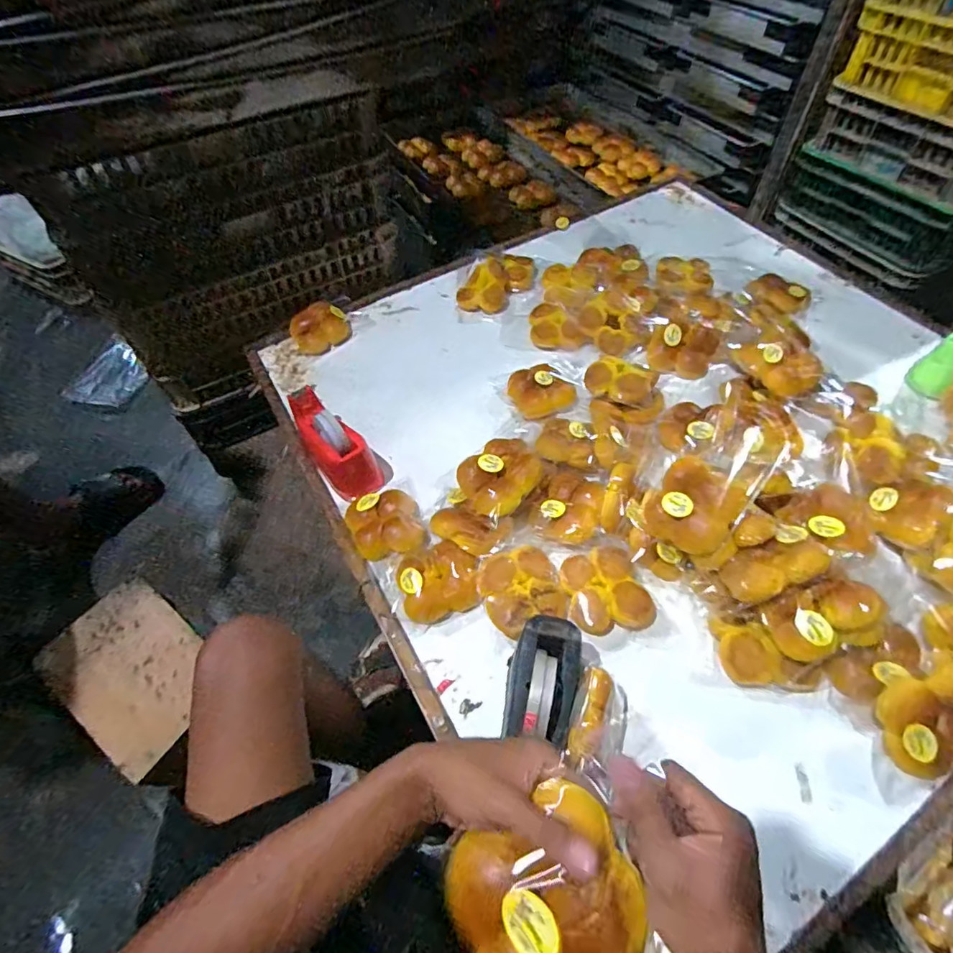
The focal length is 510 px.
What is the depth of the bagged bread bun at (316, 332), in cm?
106.3
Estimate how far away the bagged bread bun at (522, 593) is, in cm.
68.4
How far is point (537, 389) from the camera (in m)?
0.89
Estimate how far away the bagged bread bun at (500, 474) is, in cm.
76.4
